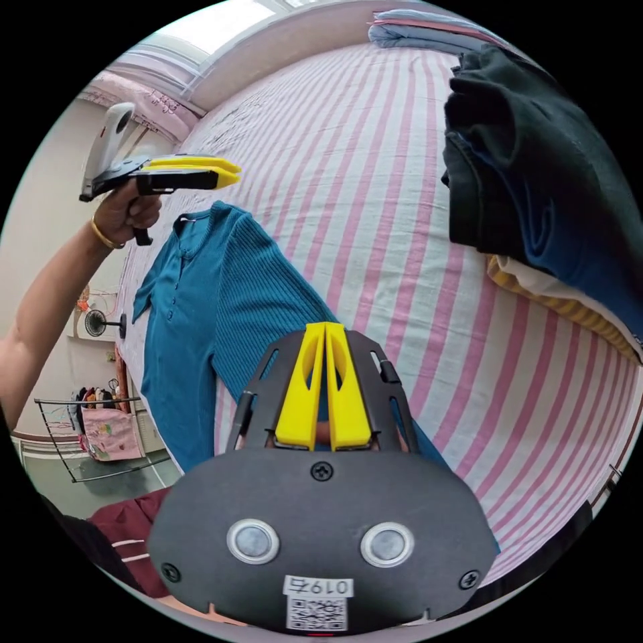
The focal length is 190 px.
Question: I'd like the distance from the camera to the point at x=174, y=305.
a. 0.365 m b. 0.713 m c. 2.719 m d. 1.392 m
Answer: a

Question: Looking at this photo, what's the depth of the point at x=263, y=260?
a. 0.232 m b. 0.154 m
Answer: a

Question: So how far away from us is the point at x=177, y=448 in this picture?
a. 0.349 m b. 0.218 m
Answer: a

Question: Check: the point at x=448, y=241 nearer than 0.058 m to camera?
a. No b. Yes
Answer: a

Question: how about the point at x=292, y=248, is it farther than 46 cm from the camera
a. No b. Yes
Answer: a

